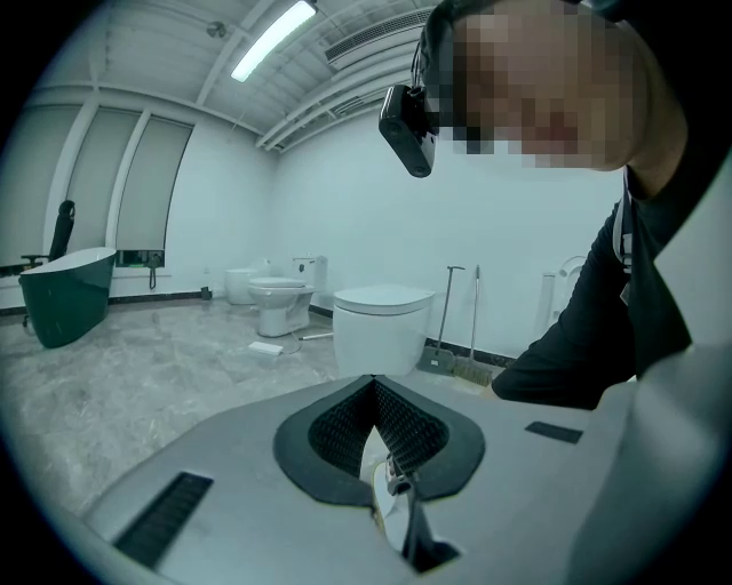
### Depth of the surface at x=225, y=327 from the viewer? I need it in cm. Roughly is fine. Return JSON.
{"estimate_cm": 120}

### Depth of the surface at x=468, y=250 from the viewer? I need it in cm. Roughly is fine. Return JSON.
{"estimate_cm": 116}

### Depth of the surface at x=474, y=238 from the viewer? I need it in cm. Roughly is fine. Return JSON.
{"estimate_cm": 113}

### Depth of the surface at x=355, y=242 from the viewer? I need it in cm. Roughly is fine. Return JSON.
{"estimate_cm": 165}

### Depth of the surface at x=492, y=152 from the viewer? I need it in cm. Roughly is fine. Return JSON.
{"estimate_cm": 97}

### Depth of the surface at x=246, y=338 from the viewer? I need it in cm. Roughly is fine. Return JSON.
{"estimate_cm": 109}

